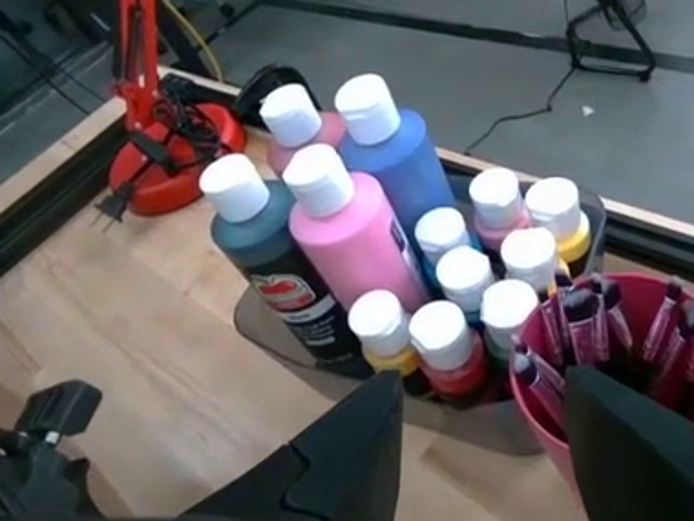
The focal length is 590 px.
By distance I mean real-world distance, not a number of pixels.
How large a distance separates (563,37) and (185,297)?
190.8 cm

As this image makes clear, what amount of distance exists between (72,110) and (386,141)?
3.35 m

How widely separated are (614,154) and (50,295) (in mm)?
1437

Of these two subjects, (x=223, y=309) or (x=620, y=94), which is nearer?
(x=223, y=309)

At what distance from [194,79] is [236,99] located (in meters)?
0.11

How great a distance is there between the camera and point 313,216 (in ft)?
0.95

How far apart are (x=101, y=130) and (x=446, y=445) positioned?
2.097ft

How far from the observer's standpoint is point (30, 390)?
53.4 cm

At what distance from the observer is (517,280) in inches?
10.57

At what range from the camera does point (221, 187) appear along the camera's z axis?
0.988ft

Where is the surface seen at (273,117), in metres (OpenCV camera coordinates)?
(-0.038, -0.076, 0.327)

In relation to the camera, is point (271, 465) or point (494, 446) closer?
point (271, 465)

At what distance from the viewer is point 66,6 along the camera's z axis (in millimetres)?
3420

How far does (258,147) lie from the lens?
639 mm

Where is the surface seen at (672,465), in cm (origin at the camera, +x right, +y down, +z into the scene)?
(3.7, 2.3, 6.2)

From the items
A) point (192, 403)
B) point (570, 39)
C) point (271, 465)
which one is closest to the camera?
point (271, 465)

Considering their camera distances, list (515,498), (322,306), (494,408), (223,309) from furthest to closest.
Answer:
(223,309) → (322,306) → (515,498) → (494,408)

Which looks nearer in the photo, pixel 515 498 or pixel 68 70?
pixel 515 498

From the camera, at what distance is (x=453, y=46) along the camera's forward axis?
2.24m

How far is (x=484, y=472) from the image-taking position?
0.32 meters

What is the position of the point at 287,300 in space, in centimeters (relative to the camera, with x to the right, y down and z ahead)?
(-3.2, 2.3, 34.0)

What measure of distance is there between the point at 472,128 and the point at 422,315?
67.28 inches

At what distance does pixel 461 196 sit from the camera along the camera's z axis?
38.7 cm
